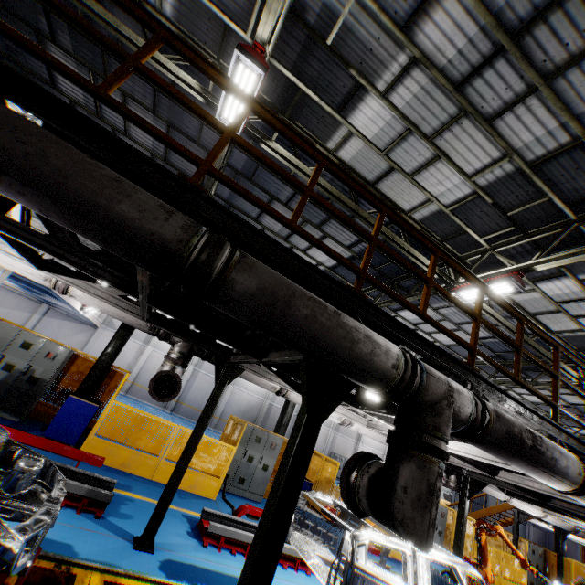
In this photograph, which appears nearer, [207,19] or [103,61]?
[207,19]

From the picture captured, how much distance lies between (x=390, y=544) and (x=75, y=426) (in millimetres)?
8123

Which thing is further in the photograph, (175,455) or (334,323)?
(175,455)

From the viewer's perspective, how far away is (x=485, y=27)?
4664 mm

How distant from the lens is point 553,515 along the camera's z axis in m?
9.67

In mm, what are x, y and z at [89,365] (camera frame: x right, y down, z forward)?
(-6812, 2434, 9797)

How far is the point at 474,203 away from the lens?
7.42 m

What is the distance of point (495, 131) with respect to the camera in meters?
5.83

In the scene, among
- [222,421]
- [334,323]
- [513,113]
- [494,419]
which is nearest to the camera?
[334,323]

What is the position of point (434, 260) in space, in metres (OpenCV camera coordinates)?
(1.92, -0.44, 3.96)

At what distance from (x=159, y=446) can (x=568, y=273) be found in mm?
12557

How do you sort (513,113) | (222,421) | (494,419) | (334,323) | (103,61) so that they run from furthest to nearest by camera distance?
1. (222,421)
2. (103,61)
3. (513,113)
4. (494,419)
5. (334,323)

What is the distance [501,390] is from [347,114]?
246 inches

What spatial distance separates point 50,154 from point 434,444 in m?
3.56

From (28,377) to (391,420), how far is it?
9.96 m

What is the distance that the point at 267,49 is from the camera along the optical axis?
559cm

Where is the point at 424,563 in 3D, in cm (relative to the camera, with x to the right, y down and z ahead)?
(195, 400, 432)

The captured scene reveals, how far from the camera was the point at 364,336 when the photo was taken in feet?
8.18

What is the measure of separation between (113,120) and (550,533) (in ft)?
221

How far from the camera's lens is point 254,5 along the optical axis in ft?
18.3

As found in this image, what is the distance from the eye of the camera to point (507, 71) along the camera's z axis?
5020 millimetres

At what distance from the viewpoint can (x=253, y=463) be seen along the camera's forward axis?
1069cm
